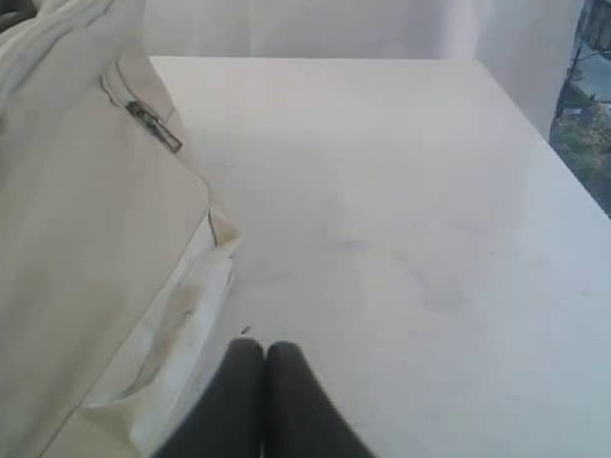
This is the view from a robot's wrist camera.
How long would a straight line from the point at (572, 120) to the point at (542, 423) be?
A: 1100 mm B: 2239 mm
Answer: B
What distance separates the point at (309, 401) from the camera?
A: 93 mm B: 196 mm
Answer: A
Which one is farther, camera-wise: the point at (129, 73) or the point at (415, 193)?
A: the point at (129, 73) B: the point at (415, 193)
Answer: B
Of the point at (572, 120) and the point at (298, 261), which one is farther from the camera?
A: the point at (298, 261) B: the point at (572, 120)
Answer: B
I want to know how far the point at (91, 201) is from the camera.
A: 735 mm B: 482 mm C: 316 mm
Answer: C
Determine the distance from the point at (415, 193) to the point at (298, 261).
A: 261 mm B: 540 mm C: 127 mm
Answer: C
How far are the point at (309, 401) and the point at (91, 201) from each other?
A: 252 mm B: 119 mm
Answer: A
